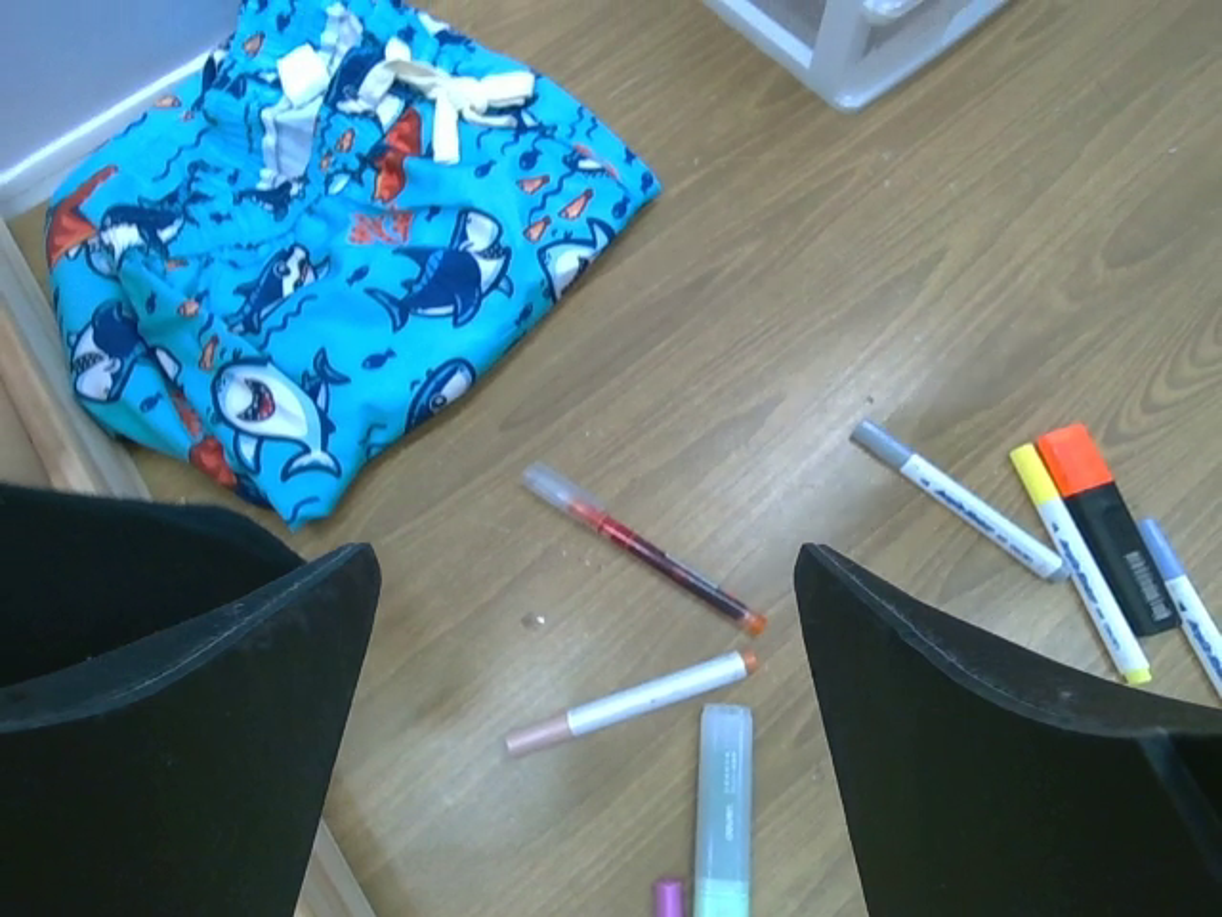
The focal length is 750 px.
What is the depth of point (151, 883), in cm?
7.9
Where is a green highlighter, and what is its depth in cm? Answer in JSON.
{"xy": [722, 812], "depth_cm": 32.7}
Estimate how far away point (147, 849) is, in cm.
7.8
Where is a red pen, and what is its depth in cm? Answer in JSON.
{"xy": [640, 549], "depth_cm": 37.2}
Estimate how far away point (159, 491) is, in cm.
39.8
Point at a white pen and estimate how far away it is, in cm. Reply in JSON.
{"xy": [627, 702], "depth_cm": 35.0}
